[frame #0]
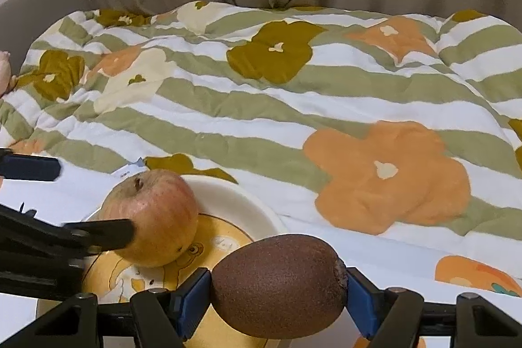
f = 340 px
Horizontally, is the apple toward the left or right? Left
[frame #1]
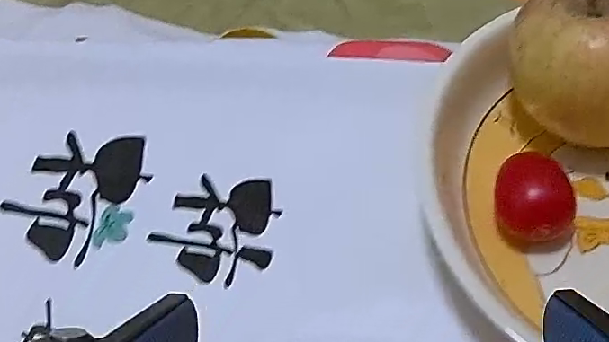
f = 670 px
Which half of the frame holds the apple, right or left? Right
